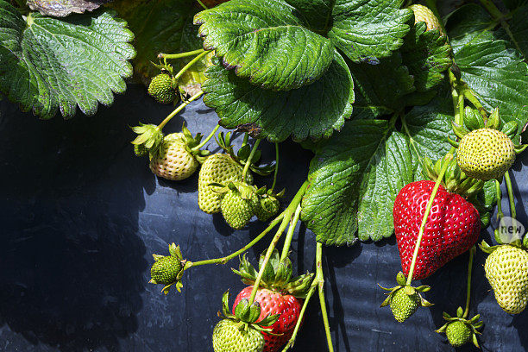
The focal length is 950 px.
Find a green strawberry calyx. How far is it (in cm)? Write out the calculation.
Pixel: (275, 275)
Edges: (233, 268), (311, 285)
Size in the image = √((311 - 233)² + (285 - 268)²) = 80 px
True size ≈ 3.5 cm
Distance from the camera = focal length × true size / size in the image = 950 × 3.5 / 80 = 41.6 cm
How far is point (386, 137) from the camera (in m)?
0.445
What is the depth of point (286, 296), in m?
0.424
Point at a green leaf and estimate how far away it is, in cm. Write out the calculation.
Pixel: (370, 172)
Edges: (310, 229), (449, 99)
Size in the image = √((449 - 310)² + (229 - 99)²) = 190 px
True size ≈ 8.8 cm
Distance from the camera = focal length × true size / size in the image = 950 × 8.8 / 190 = 44.0 cm
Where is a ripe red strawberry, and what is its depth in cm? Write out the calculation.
Pixel: (438, 228)
Edges: (431, 180), (433, 272)
Size in the image = √((433 - 431)² + (272 - 180)²) = 92 px
True size ≈ 3.9 cm
Distance from the camera = focal length × true size / size in the image = 950 × 3.9 / 92 = 40.3 cm
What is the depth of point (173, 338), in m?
0.470
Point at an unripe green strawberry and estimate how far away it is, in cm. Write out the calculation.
Pixel: (512, 276)
Edges: (507, 244), (516, 313)
Size in the image = √((516 - 507)² + (313 - 244)²) = 70 px
True size ≈ 2.9 cm
Distance from the camera = focal length × true size / size in the image = 950 × 2.9 / 70 = 39.4 cm
